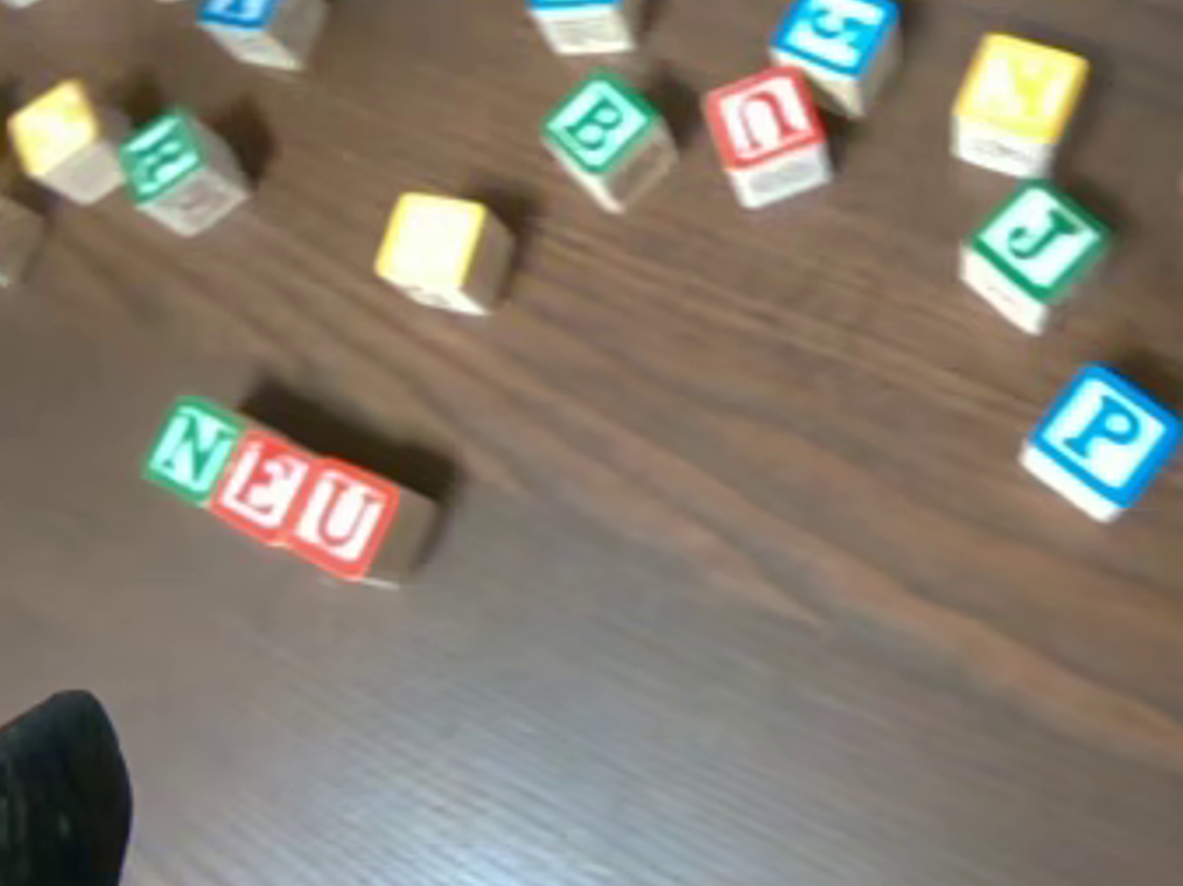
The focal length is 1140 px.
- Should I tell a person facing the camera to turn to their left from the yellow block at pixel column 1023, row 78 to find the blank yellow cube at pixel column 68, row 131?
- no
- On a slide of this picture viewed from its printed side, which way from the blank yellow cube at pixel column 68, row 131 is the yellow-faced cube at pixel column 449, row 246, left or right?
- right
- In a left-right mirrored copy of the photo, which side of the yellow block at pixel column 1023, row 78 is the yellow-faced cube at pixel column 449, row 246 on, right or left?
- right
